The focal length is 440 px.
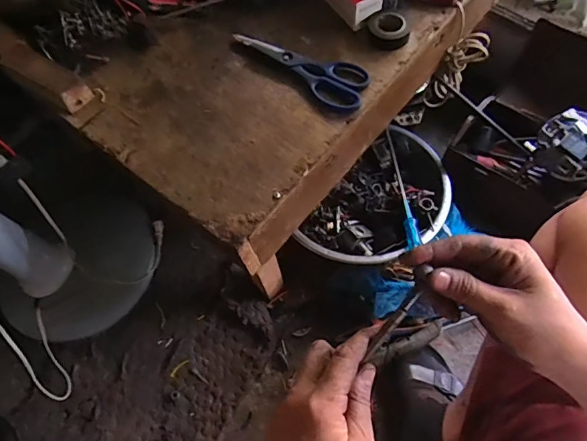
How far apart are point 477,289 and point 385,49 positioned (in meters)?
0.407

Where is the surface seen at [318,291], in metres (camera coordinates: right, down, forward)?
(0.044, 0.124, 0.759)

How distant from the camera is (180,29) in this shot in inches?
24.85

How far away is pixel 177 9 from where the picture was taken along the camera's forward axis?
64.9cm

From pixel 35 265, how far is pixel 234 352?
0.370 meters

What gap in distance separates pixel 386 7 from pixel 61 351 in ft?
2.456

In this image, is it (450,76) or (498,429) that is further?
(450,76)

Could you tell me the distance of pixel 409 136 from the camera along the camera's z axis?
0.815 meters

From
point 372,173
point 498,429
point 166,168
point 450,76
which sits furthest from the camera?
point 372,173

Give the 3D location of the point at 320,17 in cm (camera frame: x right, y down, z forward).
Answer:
(4.0, -29.3, 62.7)

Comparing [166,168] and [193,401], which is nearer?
[166,168]

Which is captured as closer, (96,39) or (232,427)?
(96,39)

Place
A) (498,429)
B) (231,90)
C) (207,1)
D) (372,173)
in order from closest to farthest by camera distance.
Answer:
(498,429), (231,90), (207,1), (372,173)

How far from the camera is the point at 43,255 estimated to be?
0.762 m

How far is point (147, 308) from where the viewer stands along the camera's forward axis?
780 millimetres

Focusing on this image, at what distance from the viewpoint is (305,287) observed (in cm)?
79.4

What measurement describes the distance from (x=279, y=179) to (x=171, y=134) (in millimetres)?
155

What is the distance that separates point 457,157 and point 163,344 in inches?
23.72

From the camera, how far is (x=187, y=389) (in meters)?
0.714

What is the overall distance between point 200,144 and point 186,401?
1.400ft

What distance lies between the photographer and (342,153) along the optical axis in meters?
0.565

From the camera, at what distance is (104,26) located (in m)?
0.593

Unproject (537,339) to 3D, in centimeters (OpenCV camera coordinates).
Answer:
(15.9, 7.8, 28.4)
